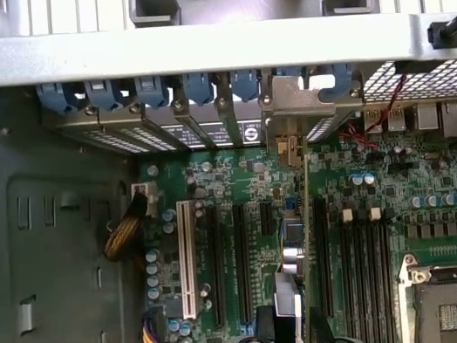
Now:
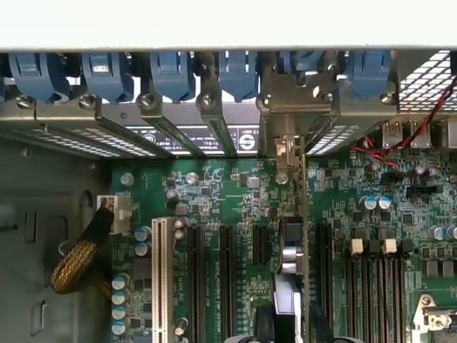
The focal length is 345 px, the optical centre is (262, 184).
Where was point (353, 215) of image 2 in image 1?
[344, 190]
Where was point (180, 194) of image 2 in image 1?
[198, 180]
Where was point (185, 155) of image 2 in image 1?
[199, 148]
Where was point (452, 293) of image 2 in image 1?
[431, 252]
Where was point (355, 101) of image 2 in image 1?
[330, 97]
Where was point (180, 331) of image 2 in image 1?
[205, 293]
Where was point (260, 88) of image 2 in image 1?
[260, 90]
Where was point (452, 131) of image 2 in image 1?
[421, 115]
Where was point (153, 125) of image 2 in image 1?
[182, 123]
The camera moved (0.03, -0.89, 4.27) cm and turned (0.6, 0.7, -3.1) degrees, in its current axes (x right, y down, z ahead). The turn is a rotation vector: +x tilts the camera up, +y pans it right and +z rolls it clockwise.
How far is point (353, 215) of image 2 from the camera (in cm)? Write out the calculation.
Same point in image 1: (344, 190)
Lens distortion: small
With the camera's turn undone = (344, 190) rotated by (-0.6, -0.7, 3.1) degrees = (339, 198)
Parallax in y = 198 - 215 = -17 px
Pixels from centre = 198 - 184 = 14 px
Depth = (focal length * move down - pixels from centre * move ahead) / parallax = (345 * (-0.89) - 14 * 4.27) / (-17) = (-307.05 - 59.78) / (-17) = -366.83 / (-17) = 21.6 cm
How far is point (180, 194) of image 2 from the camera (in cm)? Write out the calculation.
Same point in image 1: (198, 180)
Lens distortion: small
With the camera's turn undone = (198, 180) rotated by (-0.6, -0.7, 3.1) degrees = (194, 180)
Parallax in x = 194 - 180 = 14 px
Pixels from centre = 194 - 262 = -68 px
Depth = (focal length * move right - pixels from centre * move ahead) / parallax = (345 * 0.03 - (-68) * 4.27) / 14 = (10.35 - (-290.36)) / 14 = 300.71 / 14 = 21.5 cm
